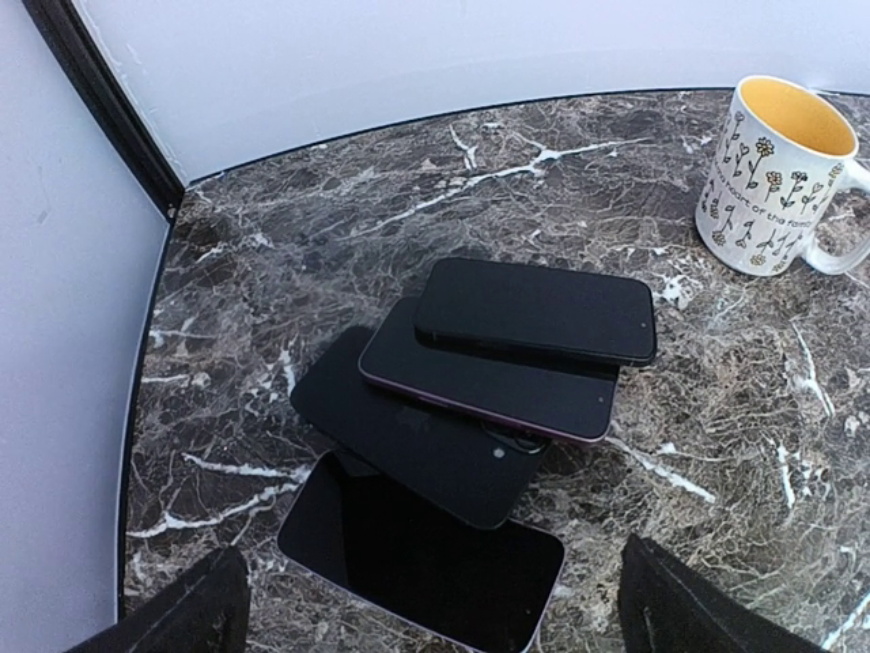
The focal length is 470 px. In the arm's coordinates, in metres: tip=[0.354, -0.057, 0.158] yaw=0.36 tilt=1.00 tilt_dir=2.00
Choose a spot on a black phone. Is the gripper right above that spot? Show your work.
Black phone: pixel (472, 585)
Going straight down, the gripper lands at: (466, 587)
Offset right in the image ≈ 0.003 m
Offset up in the image ≈ 0.000 m
Image right, in the arm's axes = (cos(yaw), sin(yaw)) = (cos(0.36), sin(0.36)) = (0.936, 0.352)
Image up, in the arm's axes = (-sin(yaw), cos(yaw)) = (-0.352, 0.936)
Move = offset right × image right + offset up × image up = 0.003 × (0.936, 0.352) + 0.000 × (-0.352, 0.936) = (0.003, 0.001) m
Target = tip + move = (0.354, -0.057) + (0.003, 0.001) = (0.357, -0.056) m
Length of the move = √(0.003² + 0.001²) = 0.003 m
Lined up (within 0.02 m)? 0.003 < 0.02, so yes
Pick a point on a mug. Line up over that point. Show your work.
Mug: pixel (786, 150)
Going straight down, the gripper lands at: (466, 587)
Offset right in the image ≈ 0.199 m
Offset up in the image ≈ 0.178 m
Image right, in the arm's axes = (cos(yaw), sin(yaw)) = (cos(0.36), sin(0.36)) = (0.936, 0.352)
Image up, in the arm's axes = (-sin(yaw), cos(yaw)) = (-0.352, 0.936)
Move = offset right × image right + offset up × image up = 0.199 × (0.936, 0.352) + 0.178 × (-0.352, 0.936) = (0.124, 0.237) m
Target = tip + move = (0.354, -0.057) + (0.124, 0.237) = (0.478, 0.180) m
Length of the move = √(0.124² + 0.237²) = 0.267 m
Lined up already (within 0.02 m)? 0.267 ≥ 0.02, so no
